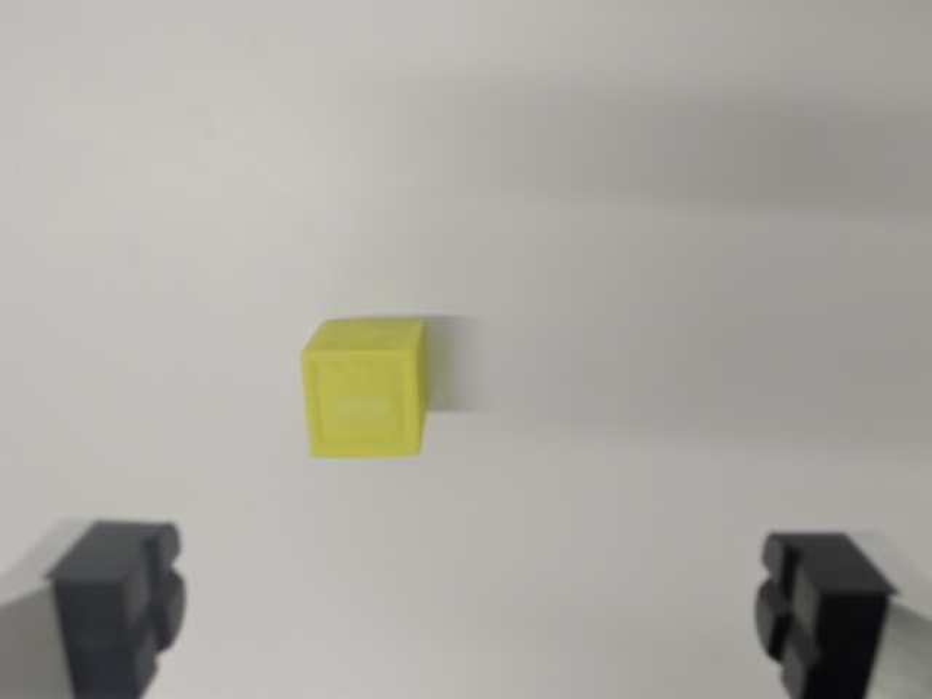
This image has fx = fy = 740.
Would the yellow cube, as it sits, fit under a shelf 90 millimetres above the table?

Yes.

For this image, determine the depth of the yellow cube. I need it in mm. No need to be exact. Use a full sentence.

The yellow cube has a depth from the camera of 346 millimetres.

